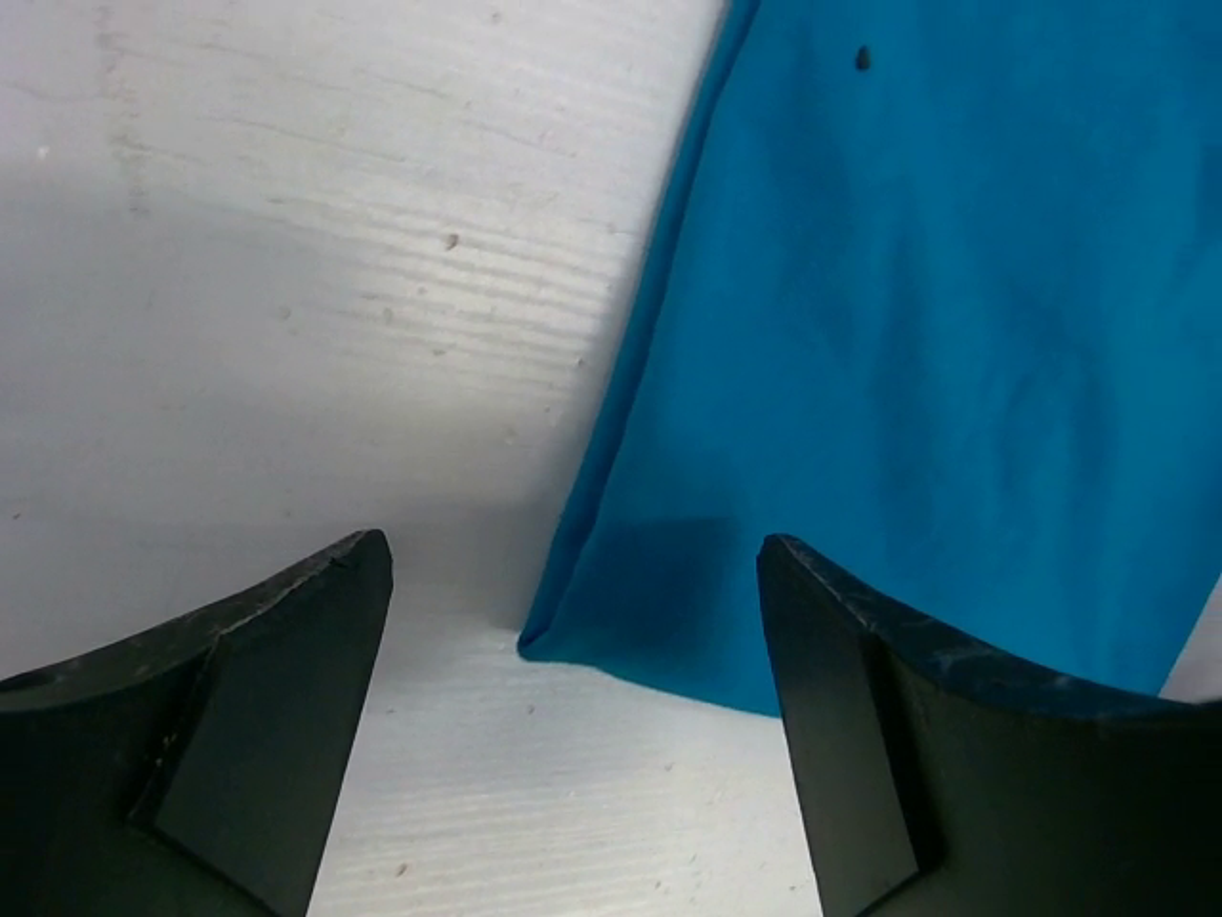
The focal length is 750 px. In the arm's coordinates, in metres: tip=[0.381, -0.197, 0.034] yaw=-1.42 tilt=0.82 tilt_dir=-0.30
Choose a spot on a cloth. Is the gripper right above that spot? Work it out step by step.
Cloth: at (923, 344)
Spot straight below the gripper: (541, 531)
Error right in the image ≈ 0.096 m
Error up in the image ≈ 0.040 m
Image right, in the arm's axes = (cos(yaw), sin(yaw)) = (cos(-1.42), sin(-1.42)) = (0.150, -0.989)
Image up, in the arm's axes = (-sin(yaw), cos(yaw)) = (0.989, 0.150)
Move = error right × image right + error up × image up = 0.096 × (0.150, -0.989) + 0.040 × (0.989, 0.150) = (0.054, -0.089) m
Target = tip + move = (0.381, -0.197) + (0.054, -0.089) = (0.435, -0.286) m
Distance to move = √(0.054² + (-0.089)²) = 0.104 m
Lined up (within 0.02 m)? 0.104 ≥ 0.02, so no
